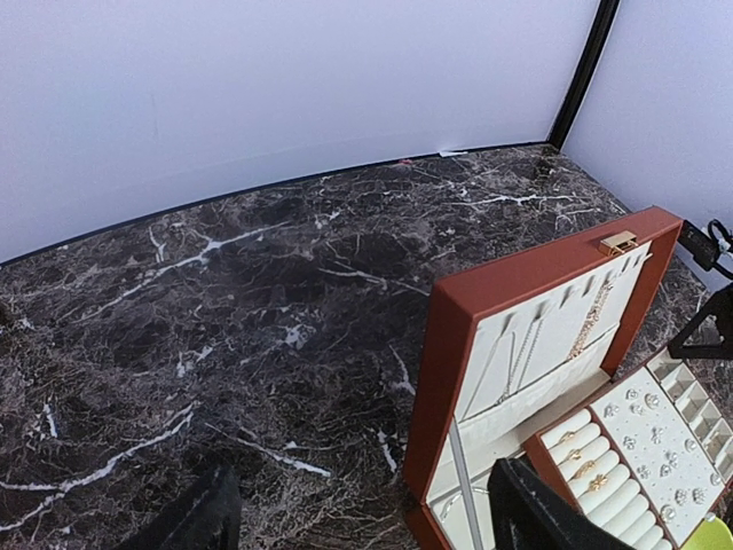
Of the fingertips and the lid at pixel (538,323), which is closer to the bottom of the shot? The fingertips are closer to the bottom edge than the lid at pixel (538,323).
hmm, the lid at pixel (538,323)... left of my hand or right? Right, judging by the image.
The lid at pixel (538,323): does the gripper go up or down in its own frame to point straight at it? It's down.
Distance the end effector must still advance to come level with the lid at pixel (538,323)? Approximately 4.8 inches.
